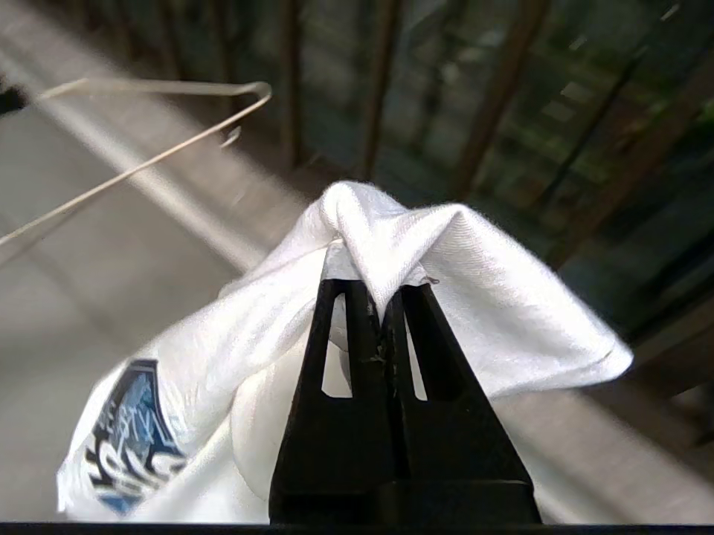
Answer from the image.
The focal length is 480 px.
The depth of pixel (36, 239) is 101 centimetres.
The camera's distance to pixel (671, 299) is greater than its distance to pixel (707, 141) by 13 centimetres.
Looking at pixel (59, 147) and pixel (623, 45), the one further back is pixel (59, 147).
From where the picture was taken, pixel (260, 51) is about 65 centimetres away.
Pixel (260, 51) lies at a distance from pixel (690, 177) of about 52 centimetres.
